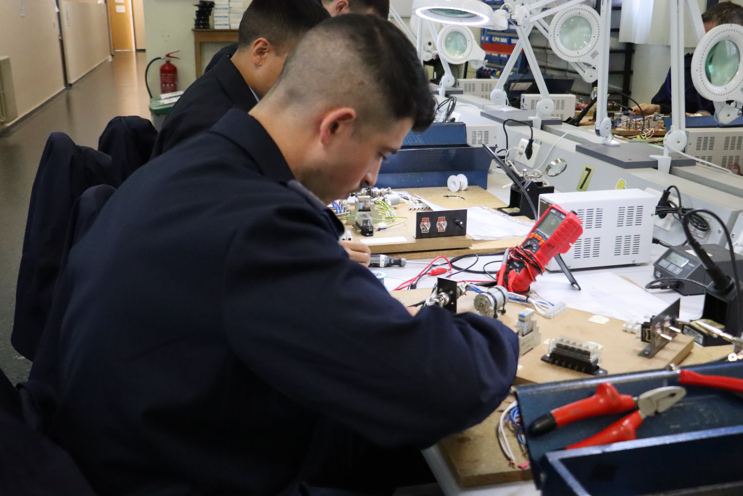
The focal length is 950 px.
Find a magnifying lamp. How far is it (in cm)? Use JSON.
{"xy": [576, 34], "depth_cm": 244.0}
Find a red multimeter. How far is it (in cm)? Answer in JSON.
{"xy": [538, 248], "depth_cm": 164.0}
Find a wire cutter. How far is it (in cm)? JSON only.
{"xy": [608, 407], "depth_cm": 115.9}
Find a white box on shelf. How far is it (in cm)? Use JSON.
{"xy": [607, 226], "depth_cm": 176.9}
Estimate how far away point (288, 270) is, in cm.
107.1
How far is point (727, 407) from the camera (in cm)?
117.8
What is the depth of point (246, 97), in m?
1.937
